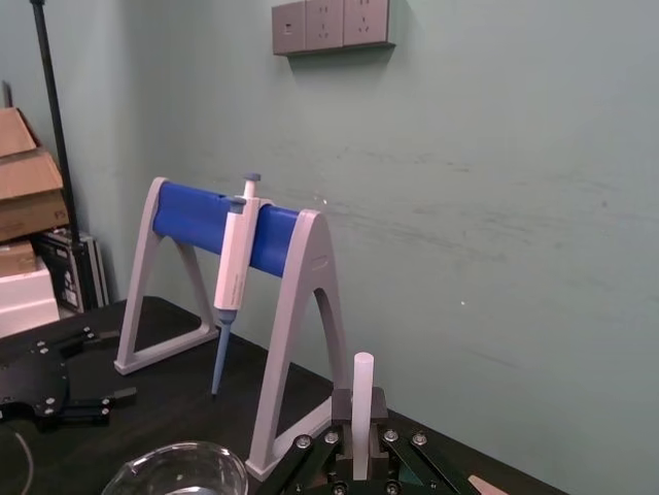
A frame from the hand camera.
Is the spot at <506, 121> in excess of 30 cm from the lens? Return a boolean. True
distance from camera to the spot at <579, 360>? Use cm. Looking through the camera, the spot at <579, 360> is about 62.2 cm away.
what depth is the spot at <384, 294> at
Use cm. The spot at <384, 294> lies at roughly 81.3 cm from the camera.
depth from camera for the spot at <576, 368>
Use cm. The picture puts the spot at <576, 368> at a depth of 62.7 cm.
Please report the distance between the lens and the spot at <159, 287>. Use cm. Seen from the camera, the spot at <159, 287> lies at a depth of 139.8 cm.
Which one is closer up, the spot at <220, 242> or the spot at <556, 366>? In the comparison between the spot at <220, 242> and the spot at <556, 366>, the closer to the camera is the spot at <220, 242>.
